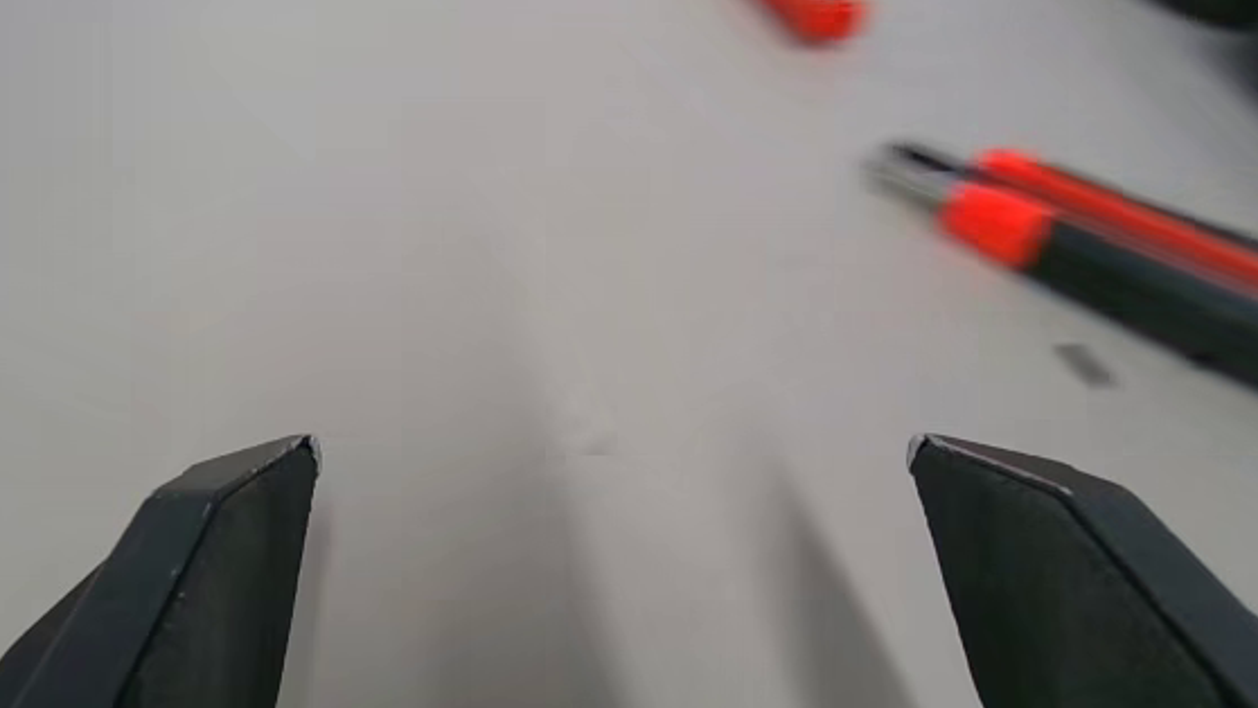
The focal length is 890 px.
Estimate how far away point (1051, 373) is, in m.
0.151
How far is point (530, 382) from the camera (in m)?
0.137
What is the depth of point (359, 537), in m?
0.116
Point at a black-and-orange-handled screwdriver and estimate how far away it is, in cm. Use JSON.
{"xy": [1205, 316], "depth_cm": 15.7}
